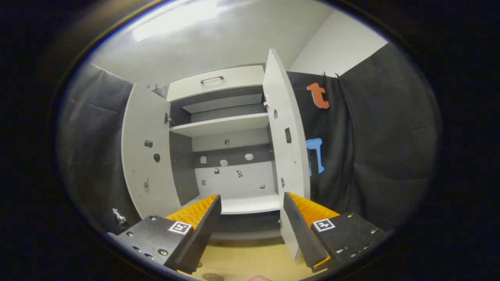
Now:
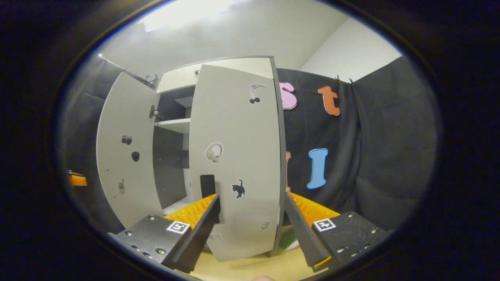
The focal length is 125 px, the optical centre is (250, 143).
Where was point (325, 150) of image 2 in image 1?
[319, 139]
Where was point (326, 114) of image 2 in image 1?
[317, 108]
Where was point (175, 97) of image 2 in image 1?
[183, 104]
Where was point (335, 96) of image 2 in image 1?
[323, 91]
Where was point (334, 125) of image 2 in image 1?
[325, 117]
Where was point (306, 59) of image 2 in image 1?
[294, 60]
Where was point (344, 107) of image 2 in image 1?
[333, 100]
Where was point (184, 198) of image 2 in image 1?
[198, 196]
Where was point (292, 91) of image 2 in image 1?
hidden
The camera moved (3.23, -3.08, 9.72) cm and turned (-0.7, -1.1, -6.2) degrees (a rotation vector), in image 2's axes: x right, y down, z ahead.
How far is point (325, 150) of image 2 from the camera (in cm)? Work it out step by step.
Match in image 1: (319, 139)
Lens distortion: too large to triangulate
Depth ≈ 74.8 cm
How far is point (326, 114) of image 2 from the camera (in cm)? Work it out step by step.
Match in image 1: (317, 108)
Lens distortion: too large to triangulate
Depth ≈ 76.3 cm
